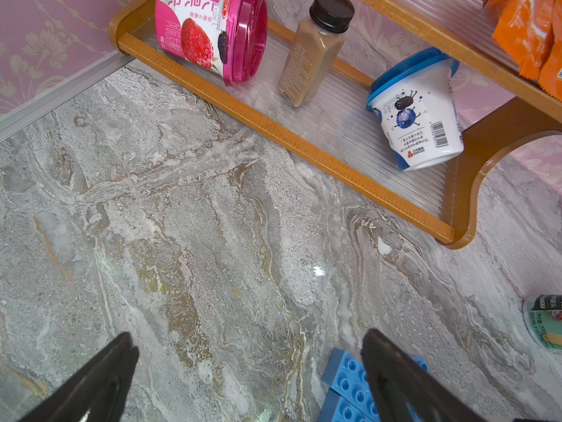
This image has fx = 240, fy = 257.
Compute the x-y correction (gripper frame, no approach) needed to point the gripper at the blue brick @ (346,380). 8.4 cm right and 13.2 cm down
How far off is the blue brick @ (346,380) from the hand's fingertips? approx. 16.7 cm
